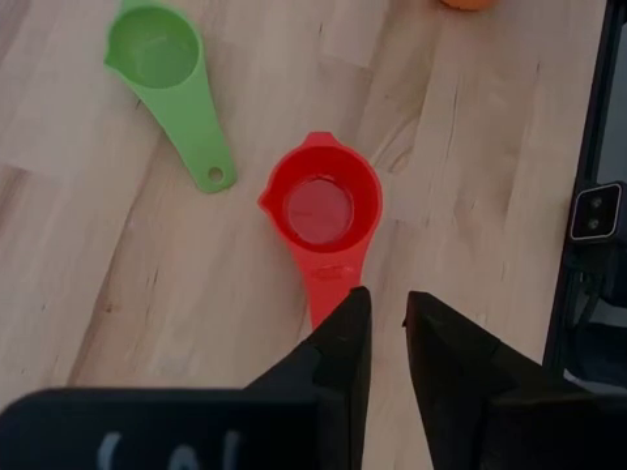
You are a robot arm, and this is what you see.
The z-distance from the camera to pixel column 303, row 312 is twelve inches.
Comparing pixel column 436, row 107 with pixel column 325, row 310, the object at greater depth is pixel column 436, row 107.
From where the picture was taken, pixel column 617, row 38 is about fifteen inches away.
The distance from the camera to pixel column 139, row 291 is twelve inches.
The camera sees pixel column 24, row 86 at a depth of twelve inches.
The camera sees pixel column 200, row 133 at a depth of twelve inches.
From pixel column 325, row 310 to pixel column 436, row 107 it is eight inches.
